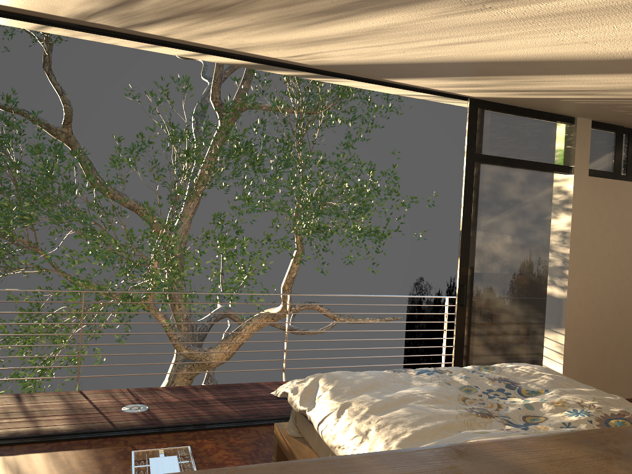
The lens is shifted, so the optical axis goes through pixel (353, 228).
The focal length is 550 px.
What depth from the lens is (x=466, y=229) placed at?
4324 millimetres

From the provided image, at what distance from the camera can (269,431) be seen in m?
3.62

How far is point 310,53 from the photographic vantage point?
3.23 meters

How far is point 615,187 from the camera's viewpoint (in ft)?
16.0

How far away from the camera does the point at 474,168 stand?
4343 millimetres

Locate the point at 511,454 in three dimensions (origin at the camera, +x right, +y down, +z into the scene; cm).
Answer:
(28, 40, 97)

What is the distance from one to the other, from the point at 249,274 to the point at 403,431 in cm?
619

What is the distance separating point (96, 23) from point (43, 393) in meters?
2.72

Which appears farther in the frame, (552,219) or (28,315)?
(28,315)

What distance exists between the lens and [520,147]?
4520 mm

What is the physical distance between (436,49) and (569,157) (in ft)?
8.27

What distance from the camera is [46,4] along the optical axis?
2.79 m

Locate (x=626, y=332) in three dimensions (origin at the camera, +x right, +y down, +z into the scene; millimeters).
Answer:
(2475, 948, 4966)

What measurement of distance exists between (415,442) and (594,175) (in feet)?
11.8

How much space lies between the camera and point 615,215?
490 centimetres

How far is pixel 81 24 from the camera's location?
326cm

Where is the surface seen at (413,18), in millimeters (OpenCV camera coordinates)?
(237, -831, 2159)

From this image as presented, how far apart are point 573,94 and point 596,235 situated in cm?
174

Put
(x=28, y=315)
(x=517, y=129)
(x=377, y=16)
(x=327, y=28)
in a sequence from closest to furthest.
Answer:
(x=377, y=16)
(x=327, y=28)
(x=517, y=129)
(x=28, y=315)

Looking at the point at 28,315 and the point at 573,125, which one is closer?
the point at 573,125

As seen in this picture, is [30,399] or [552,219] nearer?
[30,399]

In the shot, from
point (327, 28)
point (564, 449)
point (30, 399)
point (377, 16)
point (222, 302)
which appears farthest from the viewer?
point (222, 302)

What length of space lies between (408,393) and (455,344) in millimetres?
1812
